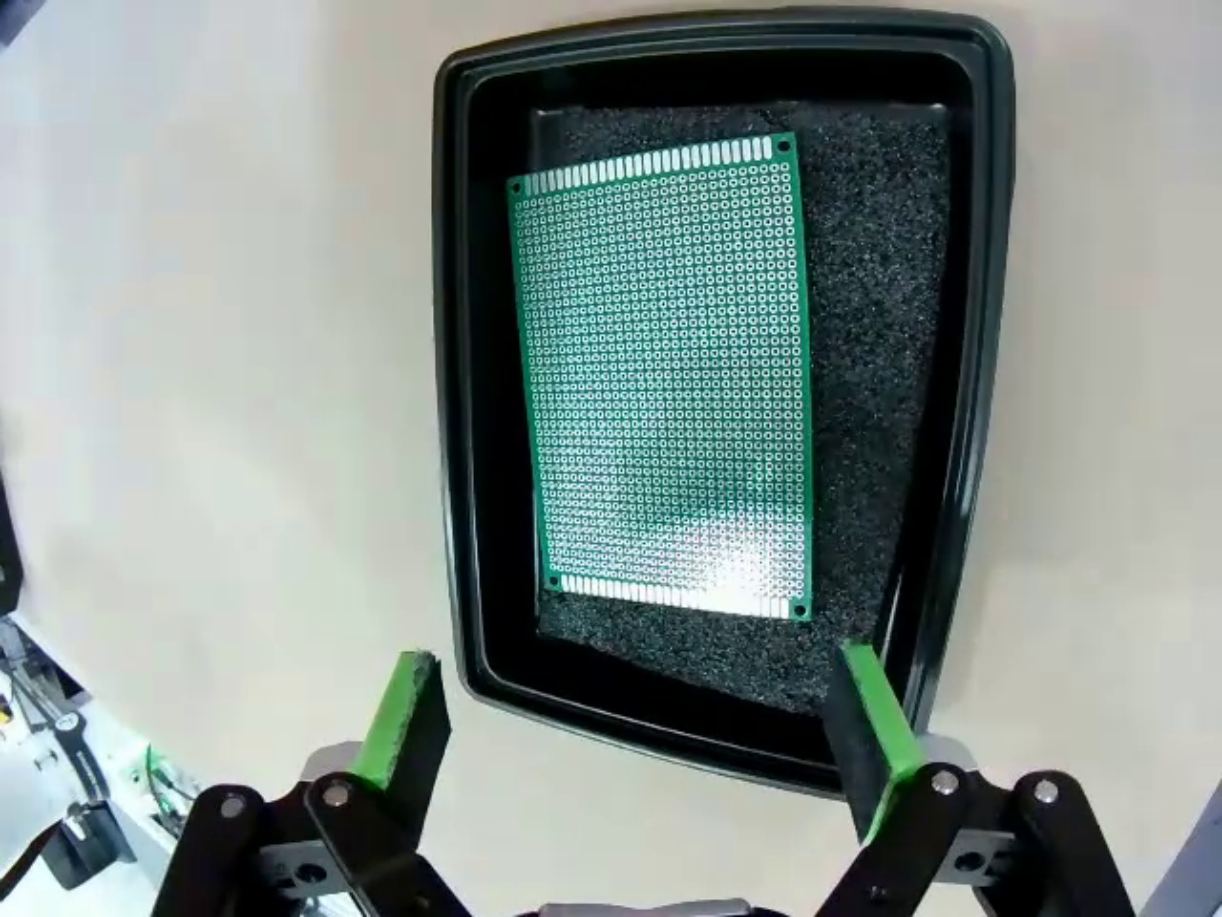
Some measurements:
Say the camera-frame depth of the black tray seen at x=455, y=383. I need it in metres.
0.179
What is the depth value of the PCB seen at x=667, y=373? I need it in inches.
6.8
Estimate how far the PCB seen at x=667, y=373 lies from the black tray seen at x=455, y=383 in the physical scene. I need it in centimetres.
5.6
